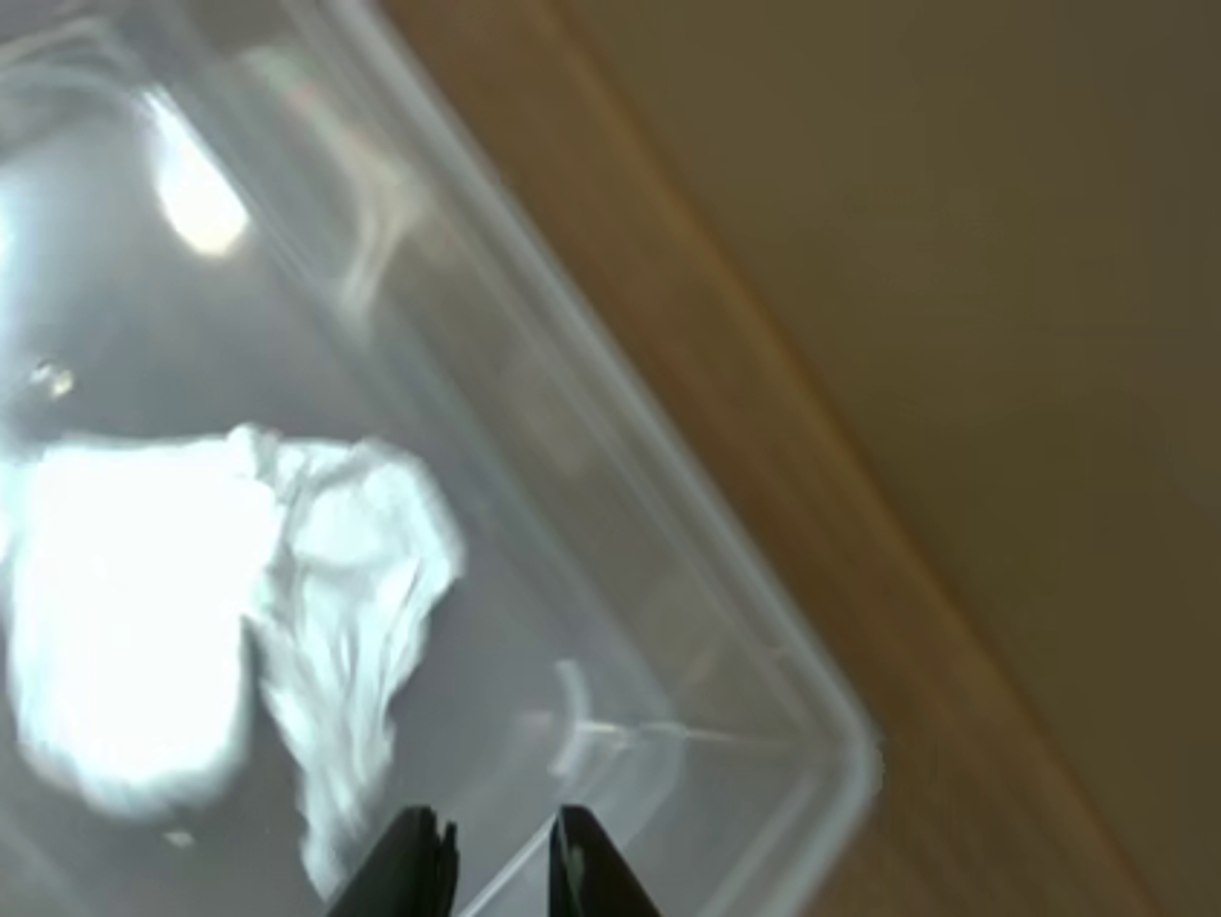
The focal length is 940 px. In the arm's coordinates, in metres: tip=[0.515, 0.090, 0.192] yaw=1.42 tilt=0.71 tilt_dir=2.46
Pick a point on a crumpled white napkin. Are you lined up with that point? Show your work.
Crumpled white napkin: at (241, 626)
Going straight down, the gripper lands at: (229, 720)
Offset right in the image ≈ 0.002 m
Offset up in the image ≈ 0.028 m
Image right, in the arm's axes = (cos(yaw), sin(yaw)) = (cos(1.42), sin(1.42)) = (0.150, 0.989)
Image up, in the arm's axes = (-sin(yaw), cos(yaw)) = (-0.989, 0.150)
Move = offset right · image right + offset up · image up = 0.002 · (0.150, 0.989) + 0.028 · (-0.989, 0.150) = (-0.027, 0.006) m
Target = tip + move = (0.515, 0.090) + (-0.027, 0.006) = (0.488, 0.096) m
Length of the move = √((-0.027)² + 0.006²) = 0.028 m
Lined up (within 0.02 m)? 0.028 ≥ 0.02, so no
